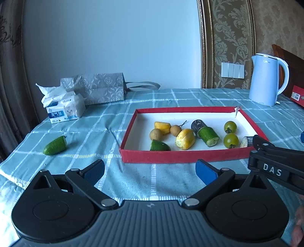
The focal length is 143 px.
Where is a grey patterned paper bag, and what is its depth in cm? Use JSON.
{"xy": [102, 91], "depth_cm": 55.3}
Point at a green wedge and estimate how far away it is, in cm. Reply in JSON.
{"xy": [159, 145], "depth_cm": 26.0}
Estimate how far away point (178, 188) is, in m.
0.208
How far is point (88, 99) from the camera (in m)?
0.547
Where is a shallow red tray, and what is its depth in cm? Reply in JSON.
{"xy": [182, 156], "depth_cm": 24.1}
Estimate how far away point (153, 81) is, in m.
0.798
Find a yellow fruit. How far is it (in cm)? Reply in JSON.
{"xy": [185, 139], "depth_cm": 27.6}
